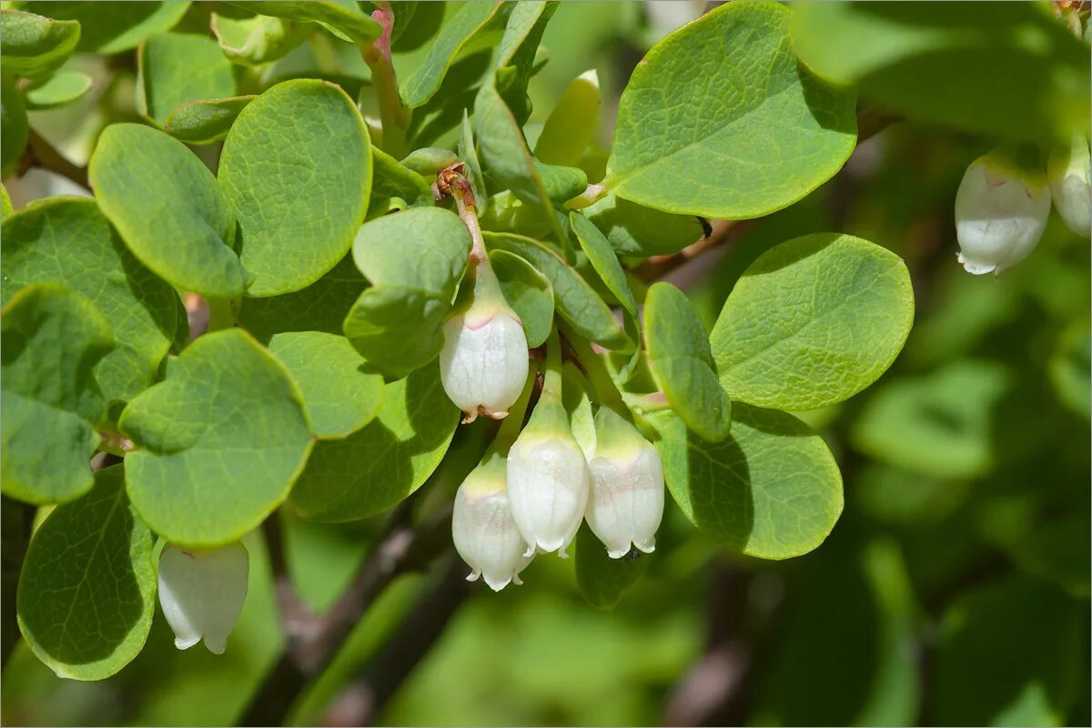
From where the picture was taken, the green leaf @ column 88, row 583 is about 0.095 metres away.
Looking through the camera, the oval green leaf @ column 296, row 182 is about 0.093 metres away.
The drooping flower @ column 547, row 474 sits 0.092 metres from the camera.
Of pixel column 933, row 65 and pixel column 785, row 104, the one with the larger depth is pixel column 785, row 104.
